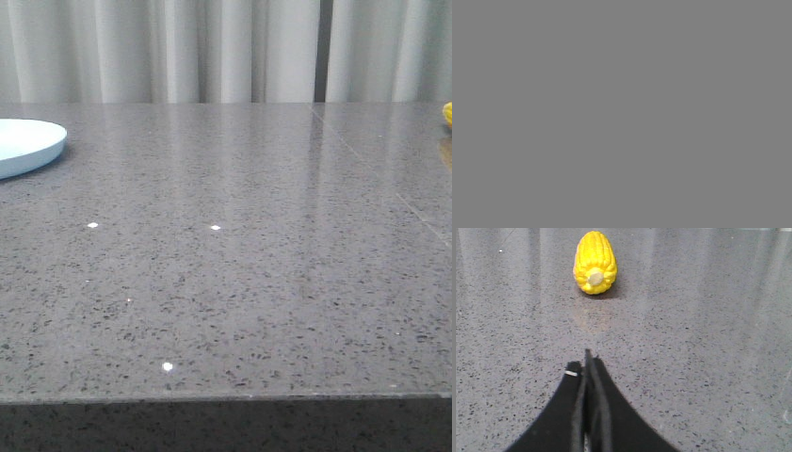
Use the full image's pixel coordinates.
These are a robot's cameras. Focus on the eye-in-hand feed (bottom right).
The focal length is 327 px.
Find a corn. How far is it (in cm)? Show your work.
Location: (595, 263)
Edge pixels: (574, 263), (616, 263)
Span in the image = 616 - 574 = 42 px
Actual span ≈ 4.7 cm
Depth = focal length × actual span / span in the image = 327 × 4.7 / 42 = 36.6 cm
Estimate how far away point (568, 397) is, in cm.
8.7
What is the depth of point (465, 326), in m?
0.306
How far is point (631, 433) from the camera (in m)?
0.071
